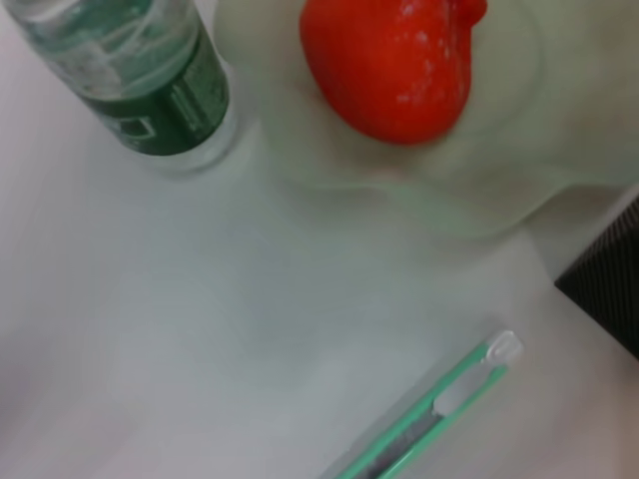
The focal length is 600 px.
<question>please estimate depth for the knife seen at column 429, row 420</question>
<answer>26.0 cm</answer>
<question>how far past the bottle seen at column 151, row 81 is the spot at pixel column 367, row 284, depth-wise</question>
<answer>5.8 cm</answer>
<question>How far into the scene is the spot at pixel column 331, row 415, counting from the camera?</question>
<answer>26.9 cm</answer>
